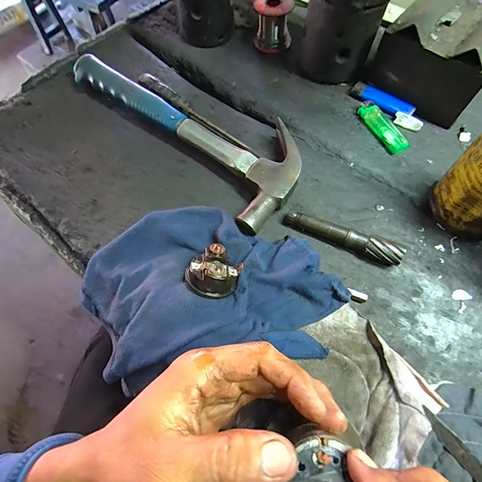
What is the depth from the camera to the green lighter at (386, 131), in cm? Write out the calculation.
Edge pixels: (362, 103), (402, 152)
Actual size across the view ≈ 7.6 cm
Apparent size = sqrt((402 - 362)^2 + (152 - 103)^2) = 63 px
Focal length ≈ 310 px
Distance from the camera = focal length * actual size / apparent size = 310 * 7.6 / 63 = 37.4 cm
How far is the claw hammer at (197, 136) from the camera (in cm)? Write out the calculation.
Edge pixels: (82, 55), (267, 221)
Actual size across the view ≈ 30.4 cm
Apparent size = sqrt((267 - 82)^2 + (221 - 55)^2) = 249 px
Distance from the camera = focal length * actual size / apparent size = 310 * 30.4 / 249 = 37.8 cm
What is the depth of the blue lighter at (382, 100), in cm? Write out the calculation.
Edge pixels: (352, 86), (412, 114)
Actual size across the view ≈ 8.2 cm
Apparent size = sqrt((412 - 352)^2 + (114 - 86)^2) = 66 px
Distance from the camera = focal length * actual size / apparent size = 310 * 8.2 / 66 = 38.5 cm
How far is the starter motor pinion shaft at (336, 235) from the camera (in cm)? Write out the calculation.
Edge pixels: (284, 215), (402, 259)
Actual size across the view ≈ 12.7 cm
Apparent size = sqrt((402 - 284)^2 + (259 - 215)^2) = 126 px
Distance from the camera = focal length * actual size / apparent size = 310 * 12.7 / 126 = 31.2 cm
